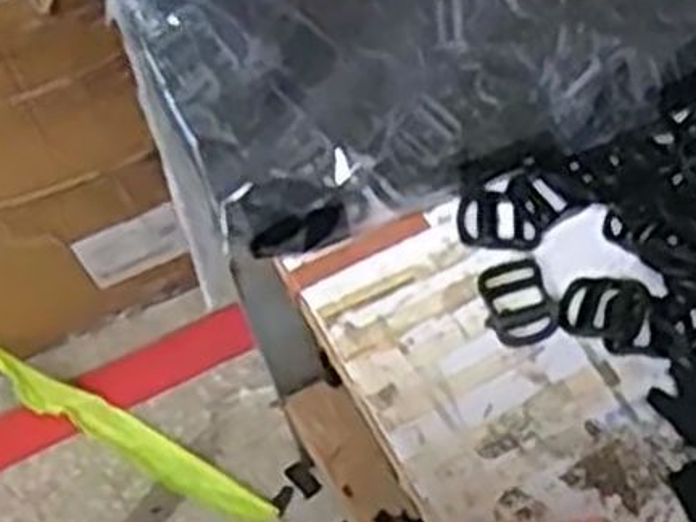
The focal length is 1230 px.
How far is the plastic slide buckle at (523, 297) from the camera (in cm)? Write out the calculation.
Endpoints: (504, 261), (534, 346)
Real size ≈ 3.8 cm
Apparent size = √((534 − 504)² + (346 − 261)²) = 90 px
Depth = focal length × real size / apparent size = 1230 × 3.8 / 90 = 51.9 cm
